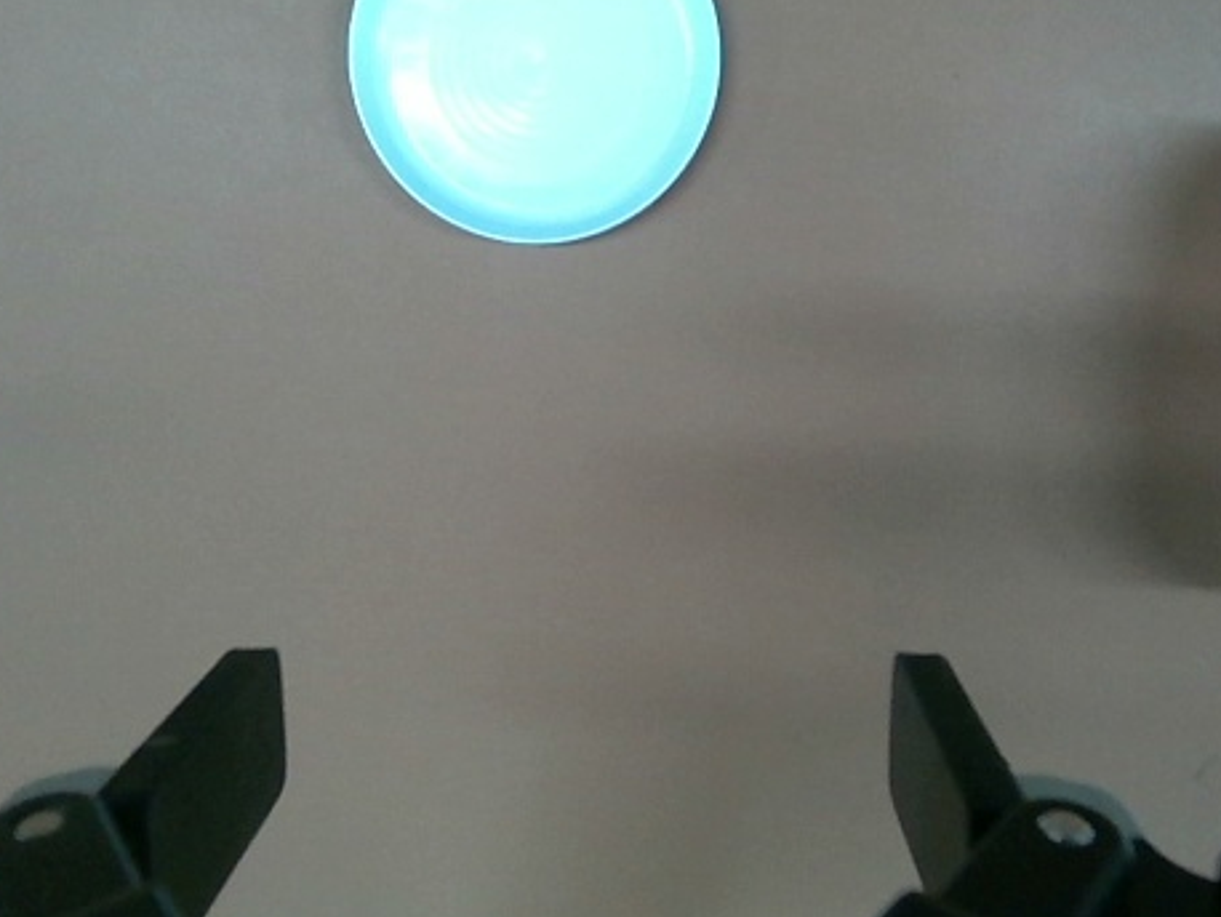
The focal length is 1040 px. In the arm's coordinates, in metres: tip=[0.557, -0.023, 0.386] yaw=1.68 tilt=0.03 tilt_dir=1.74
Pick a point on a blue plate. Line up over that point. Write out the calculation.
Blue plate: pixel (537, 54)
Spot straight below the gripper: (608, 375)
Offset right in the image ≈ -0.032 m
Offset up in the image ≈ 0.167 m
Image right, in the arm's axes = (cos(yaw), sin(yaw)) = (cos(1.68), sin(1.68)) = (-0.109, 0.994)
Image up, in the arm's axes = (-sin(yaw), cos(yaw)) = (-0.994, -0.109)
Move = offset right * image right + offset up * image up = -0.032 * (-0.109, 0.994) + 0.167 * (-0.994, -0.109) = (-0.163, -0.050) m
Goal = tip + move = (0.557, -0.023) + (-0.163, -0.050) = (0.394, -0.073) m
Distance to move = sqrt((-0.163)^2 + (-0.050)^2) = 0.170 m
Lined up before the move (within 0.02 m)? 0.170 >= 0.02, so no
